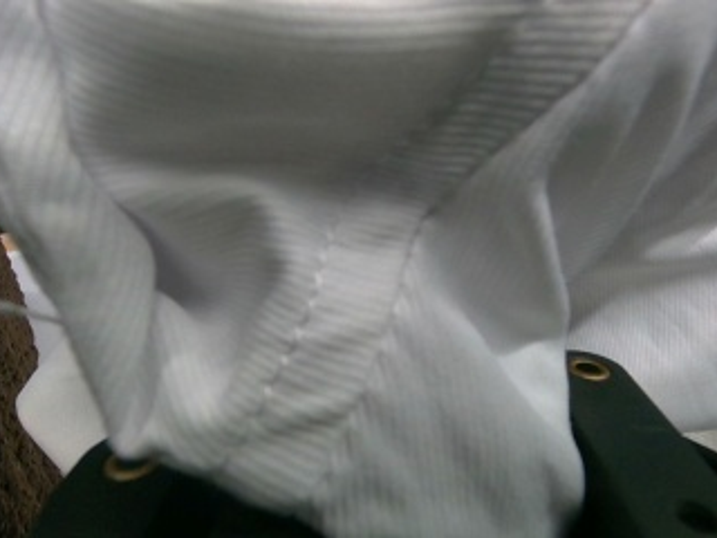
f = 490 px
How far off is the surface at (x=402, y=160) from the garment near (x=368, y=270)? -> approximately 1.4 cm
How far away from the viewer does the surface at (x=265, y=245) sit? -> approximately 5.9 cm
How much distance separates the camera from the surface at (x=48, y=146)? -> approximately 5.6 cm
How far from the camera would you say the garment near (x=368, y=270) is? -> approximately 5.8 cm
